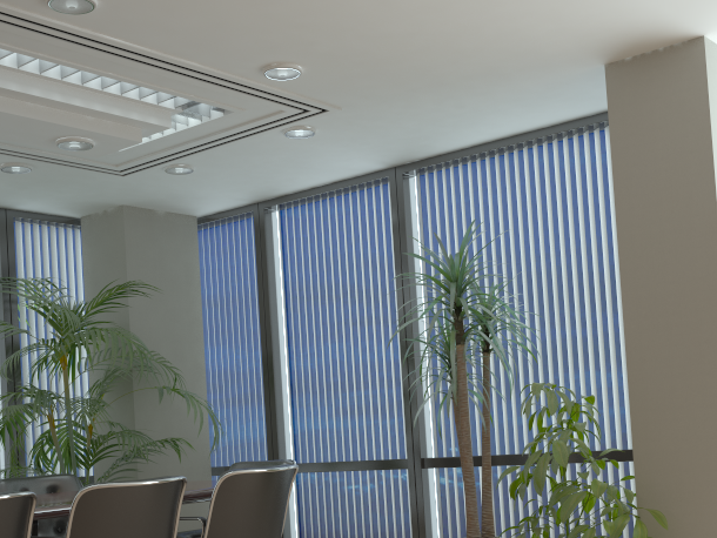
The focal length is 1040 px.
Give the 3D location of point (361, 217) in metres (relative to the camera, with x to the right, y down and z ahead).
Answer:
(0.03, -0.41, 8.55)

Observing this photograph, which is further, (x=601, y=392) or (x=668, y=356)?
(x=601, y=392)

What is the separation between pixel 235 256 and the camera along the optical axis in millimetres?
9491

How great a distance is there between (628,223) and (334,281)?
3.31 m

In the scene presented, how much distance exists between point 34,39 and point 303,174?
3.17 metres

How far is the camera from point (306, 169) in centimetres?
811

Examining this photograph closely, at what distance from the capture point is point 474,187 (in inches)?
308

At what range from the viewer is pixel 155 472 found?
28.7ft

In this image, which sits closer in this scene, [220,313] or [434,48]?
[434,48]

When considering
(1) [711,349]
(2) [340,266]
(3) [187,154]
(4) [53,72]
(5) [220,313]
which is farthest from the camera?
(5) [220,313]

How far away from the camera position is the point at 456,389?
652 cm

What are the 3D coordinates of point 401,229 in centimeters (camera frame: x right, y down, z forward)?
(33, -30, 806)

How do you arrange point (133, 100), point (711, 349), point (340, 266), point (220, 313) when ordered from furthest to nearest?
point (220, 313), point (340, 266), point (133, 100), point (711, 349)

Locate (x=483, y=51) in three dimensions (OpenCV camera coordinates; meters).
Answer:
(0.69, -1.18, 5.78)

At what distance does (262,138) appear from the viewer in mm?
7216

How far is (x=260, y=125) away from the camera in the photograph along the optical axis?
22.5ft

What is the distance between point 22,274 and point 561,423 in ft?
16.8

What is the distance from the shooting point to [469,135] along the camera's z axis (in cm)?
740

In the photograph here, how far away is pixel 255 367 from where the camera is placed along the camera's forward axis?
9.22 meters

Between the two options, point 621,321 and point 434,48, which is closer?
point 434,48

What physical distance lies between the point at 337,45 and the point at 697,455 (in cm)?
292

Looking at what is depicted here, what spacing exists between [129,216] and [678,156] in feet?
16.1

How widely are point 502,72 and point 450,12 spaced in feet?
3.21
